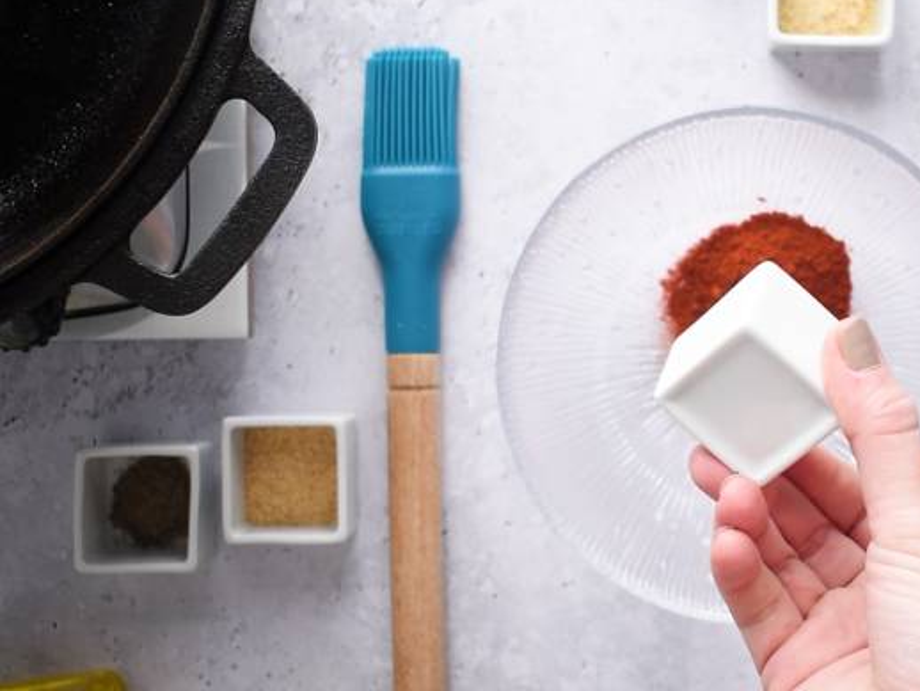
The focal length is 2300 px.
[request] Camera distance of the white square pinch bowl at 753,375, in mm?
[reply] Estimated at 796 mm.
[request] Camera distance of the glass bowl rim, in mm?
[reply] Estimated at 862 mm.
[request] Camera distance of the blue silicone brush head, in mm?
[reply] Estimated at 878 mm.
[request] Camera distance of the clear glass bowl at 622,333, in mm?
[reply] Estimated at 874 mm.
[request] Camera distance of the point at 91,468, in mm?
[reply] Estimated at 881 mm.
